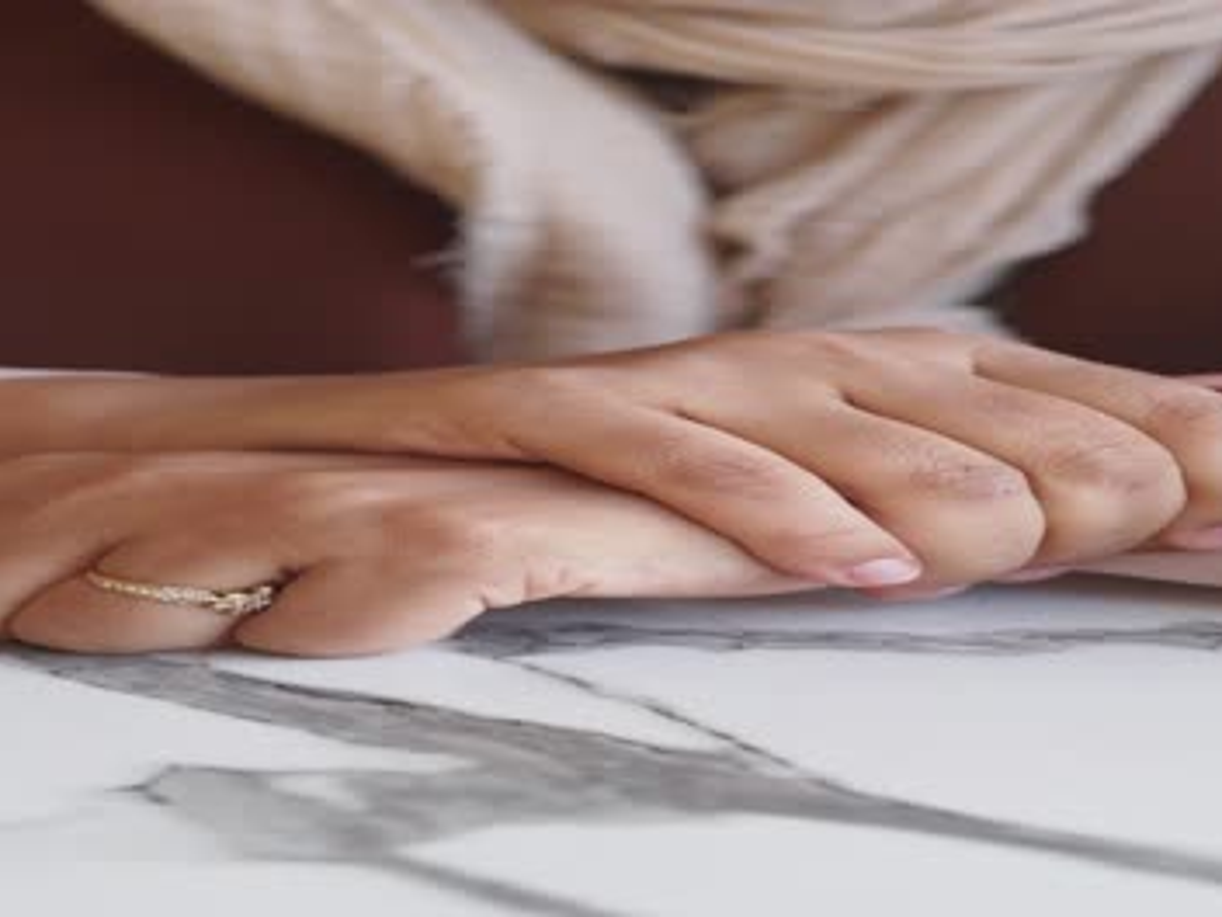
Relative to the camera, the ring on finger at [192, 595] sits at a depth of 0.33 meters.
Taking its longest dimension, the ring on finger at [192, 595] measures about 0.02 meters.
